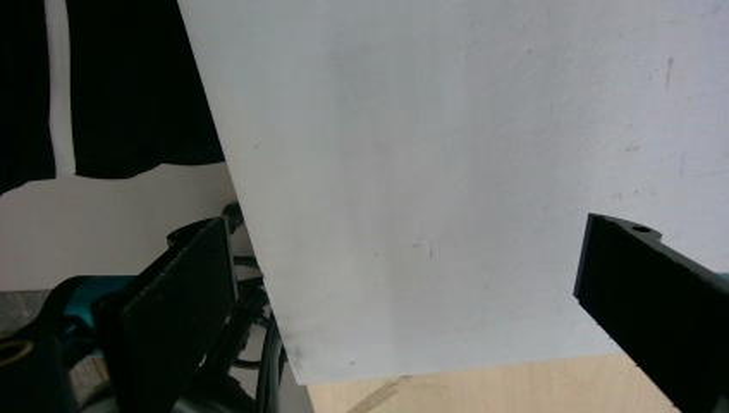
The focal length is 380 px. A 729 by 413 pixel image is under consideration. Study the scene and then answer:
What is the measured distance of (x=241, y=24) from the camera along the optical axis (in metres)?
0.182

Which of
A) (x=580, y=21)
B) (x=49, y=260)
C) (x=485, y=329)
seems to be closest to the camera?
(x=580, y=21)

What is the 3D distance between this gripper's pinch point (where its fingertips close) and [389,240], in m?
0.111

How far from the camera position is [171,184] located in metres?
0.915

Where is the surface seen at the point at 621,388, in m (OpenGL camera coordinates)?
(0.203, -0.144, -0.292)

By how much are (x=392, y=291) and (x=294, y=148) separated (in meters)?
0.106

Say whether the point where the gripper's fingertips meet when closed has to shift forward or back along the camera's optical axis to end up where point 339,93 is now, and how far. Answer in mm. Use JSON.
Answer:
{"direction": "forward", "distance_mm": 80}

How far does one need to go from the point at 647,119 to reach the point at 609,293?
15.5 cm

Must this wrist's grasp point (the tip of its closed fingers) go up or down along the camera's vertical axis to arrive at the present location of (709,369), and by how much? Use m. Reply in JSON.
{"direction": "down", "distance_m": 0.021}

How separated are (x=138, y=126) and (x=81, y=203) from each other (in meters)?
0.844

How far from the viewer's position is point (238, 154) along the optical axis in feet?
0.672

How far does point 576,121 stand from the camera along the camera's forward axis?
0.642ft

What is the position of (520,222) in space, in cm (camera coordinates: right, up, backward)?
(9.1, -1.0, -21.7)

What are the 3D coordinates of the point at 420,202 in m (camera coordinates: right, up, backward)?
(0.032, 0.002, -0.213)

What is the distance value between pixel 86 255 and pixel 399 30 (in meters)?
1.138

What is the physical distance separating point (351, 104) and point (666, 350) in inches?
6.32

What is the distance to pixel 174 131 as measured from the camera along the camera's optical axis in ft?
0.988

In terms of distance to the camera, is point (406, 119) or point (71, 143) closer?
point (406, 119)

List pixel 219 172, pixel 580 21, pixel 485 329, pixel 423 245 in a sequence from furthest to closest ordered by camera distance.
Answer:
1. pixel 219 172
2. pixel 485 329
3. pixel 423 245
4. pixel 580 21

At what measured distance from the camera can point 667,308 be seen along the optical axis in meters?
0.072

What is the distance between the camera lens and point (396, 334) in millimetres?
248

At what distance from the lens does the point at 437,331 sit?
0.807ft

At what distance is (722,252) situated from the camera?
0.222m

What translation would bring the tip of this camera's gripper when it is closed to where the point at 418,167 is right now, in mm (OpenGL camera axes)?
(21, 28, -94)

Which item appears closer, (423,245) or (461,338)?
(423,245)

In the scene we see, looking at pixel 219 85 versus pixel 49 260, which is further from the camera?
pixel 49 260
